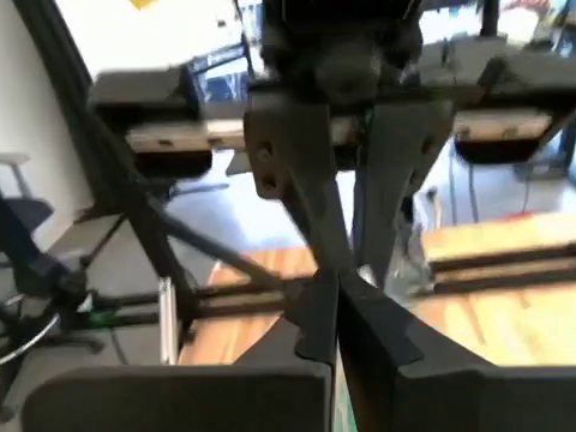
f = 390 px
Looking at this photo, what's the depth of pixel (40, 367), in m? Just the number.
1.754
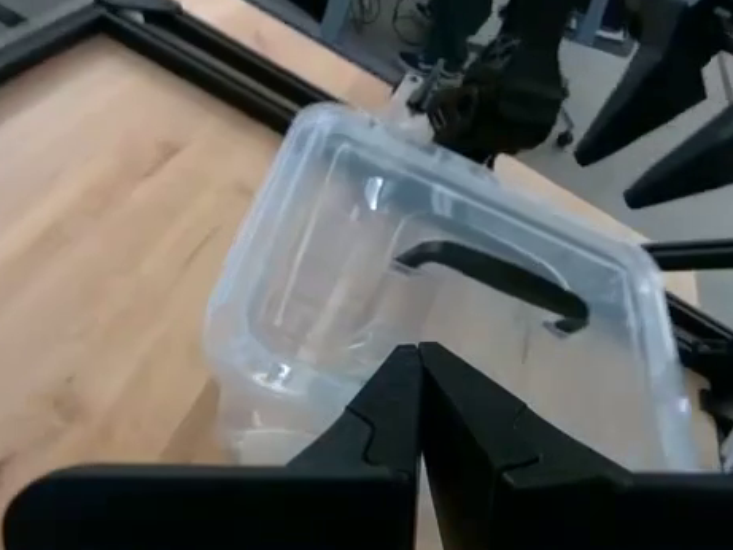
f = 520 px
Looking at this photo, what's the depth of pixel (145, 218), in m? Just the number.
0.402
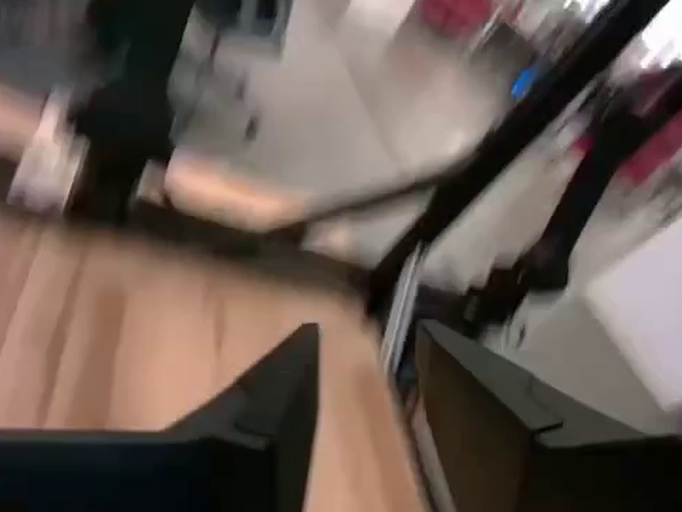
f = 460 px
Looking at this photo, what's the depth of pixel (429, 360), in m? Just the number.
0.094
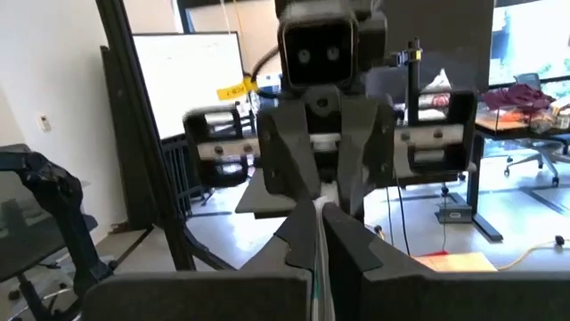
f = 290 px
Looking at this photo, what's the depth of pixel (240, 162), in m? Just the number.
0.200
